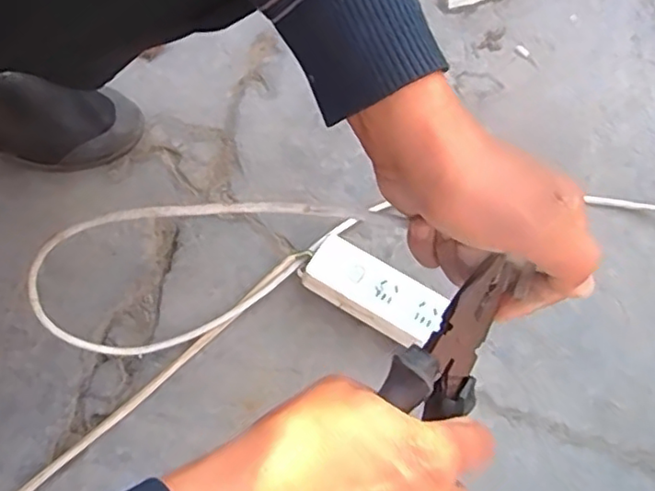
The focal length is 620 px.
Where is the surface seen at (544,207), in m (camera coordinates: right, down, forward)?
(0.102, -0.018, 0.294)

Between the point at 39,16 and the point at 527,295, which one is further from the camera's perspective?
the point at 39,16

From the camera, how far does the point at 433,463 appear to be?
0.277 m

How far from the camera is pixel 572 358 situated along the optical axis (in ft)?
2.024

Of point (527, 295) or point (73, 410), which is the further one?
point (73, 410)

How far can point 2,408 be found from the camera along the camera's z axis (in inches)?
22.72

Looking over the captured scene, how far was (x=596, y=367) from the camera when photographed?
615 millimetres

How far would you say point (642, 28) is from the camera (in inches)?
28.95

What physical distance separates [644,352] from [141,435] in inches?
19.53

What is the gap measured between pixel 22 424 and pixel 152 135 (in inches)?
12.43

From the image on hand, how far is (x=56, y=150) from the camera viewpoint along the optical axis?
60.5 cm

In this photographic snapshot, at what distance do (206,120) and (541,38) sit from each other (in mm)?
398

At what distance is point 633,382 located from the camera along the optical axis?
0.612 metres

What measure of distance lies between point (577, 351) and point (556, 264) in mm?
362

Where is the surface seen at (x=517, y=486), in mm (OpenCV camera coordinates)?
(177, 225, 578)

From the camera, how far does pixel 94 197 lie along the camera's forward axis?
0.648 metres

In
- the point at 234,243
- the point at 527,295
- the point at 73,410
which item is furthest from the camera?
the point at 234,243

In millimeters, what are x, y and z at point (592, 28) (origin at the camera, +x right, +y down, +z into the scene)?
(310, -254, 733)

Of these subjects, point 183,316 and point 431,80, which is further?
point 183,316

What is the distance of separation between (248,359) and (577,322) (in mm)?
330

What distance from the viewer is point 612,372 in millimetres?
614

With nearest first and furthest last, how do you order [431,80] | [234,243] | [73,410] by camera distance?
[431,80] → [73,410] → [234,243]

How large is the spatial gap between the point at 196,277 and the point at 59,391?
0.168 m
